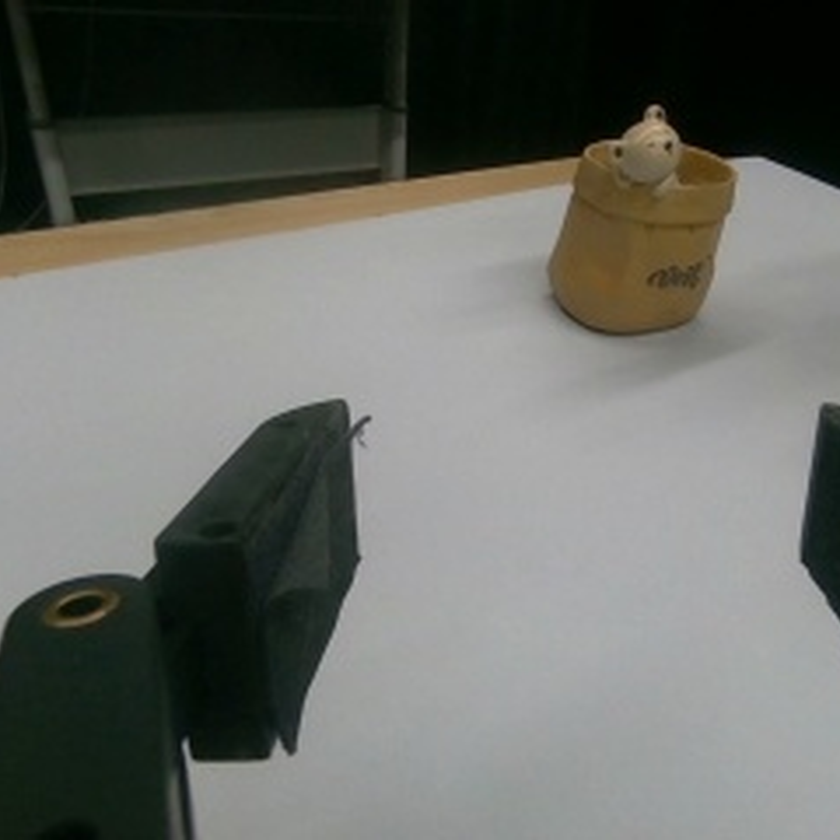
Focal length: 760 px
How far should the jaws open to grab the cup @ (642, 246)?
(a) 14 cm
(b) 7 cm
(b) 7 cm
please estimate depth for the cup @ (642, 246)
(a) 18 cm
(b) 9 cm
(c) 36 cm
(c) 36 cm
